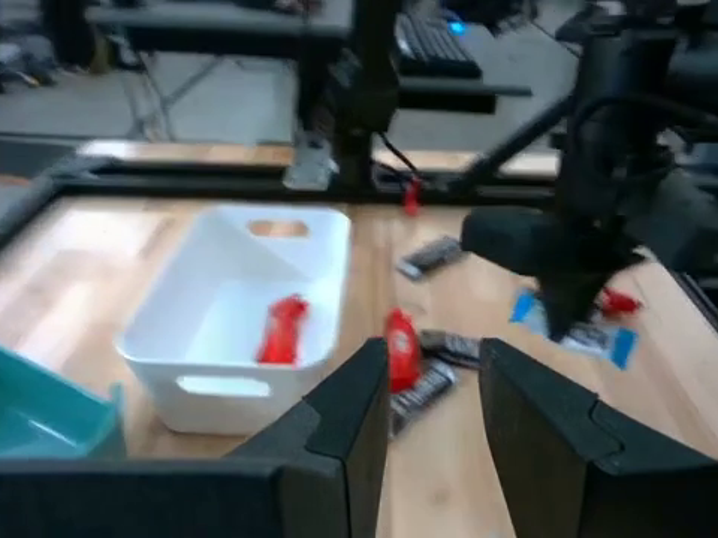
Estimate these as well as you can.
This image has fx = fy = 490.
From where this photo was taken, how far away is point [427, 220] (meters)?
Maybe 0.597 m.
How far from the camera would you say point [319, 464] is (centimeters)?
About 5.6 cm from the camera.
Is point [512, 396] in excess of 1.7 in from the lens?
Yes
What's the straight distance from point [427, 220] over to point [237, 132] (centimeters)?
I'd say 265.1 cm.
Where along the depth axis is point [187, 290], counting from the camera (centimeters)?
Approximately 41.2 cm.
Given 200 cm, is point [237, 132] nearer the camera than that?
No
